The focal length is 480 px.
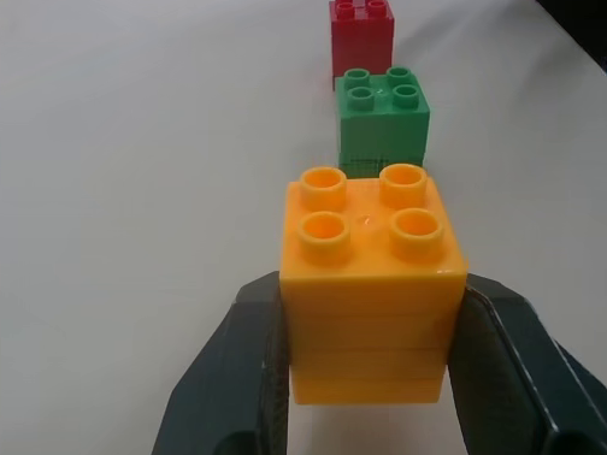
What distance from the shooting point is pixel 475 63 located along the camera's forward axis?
0.27m

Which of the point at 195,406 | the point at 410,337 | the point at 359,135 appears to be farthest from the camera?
the point at 359,135

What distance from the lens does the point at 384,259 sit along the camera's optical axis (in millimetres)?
81

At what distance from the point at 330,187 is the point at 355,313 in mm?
25

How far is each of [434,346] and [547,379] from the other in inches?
1.06

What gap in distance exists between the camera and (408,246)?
3.08 inches

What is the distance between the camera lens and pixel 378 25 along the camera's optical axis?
0.23m

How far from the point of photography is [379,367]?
0.09 metres

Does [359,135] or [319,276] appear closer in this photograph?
[319,276]

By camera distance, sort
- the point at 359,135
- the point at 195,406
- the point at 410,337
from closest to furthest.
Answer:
the point at 195,406 → the point at 410,337 → the point at 359,135

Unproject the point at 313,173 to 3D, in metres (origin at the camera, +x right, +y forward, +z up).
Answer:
(0.002, 0.096, 0.011)

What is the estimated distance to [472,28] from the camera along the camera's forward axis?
1.020ft

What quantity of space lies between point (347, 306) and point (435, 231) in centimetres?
2.0

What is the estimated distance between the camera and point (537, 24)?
1.036 feet

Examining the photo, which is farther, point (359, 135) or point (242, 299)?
point (359, 135)

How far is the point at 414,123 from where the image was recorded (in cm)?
17.1

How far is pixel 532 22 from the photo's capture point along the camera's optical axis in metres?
0.32

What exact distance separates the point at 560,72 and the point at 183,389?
0.886ft

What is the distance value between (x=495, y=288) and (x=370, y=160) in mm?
108

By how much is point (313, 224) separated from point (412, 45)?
0.24 metres

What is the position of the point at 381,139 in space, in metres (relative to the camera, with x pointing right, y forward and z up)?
(0.028, 0.175, 0.032)

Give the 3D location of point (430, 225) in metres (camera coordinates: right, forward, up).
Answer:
(0.022, 0.083, 0.000)
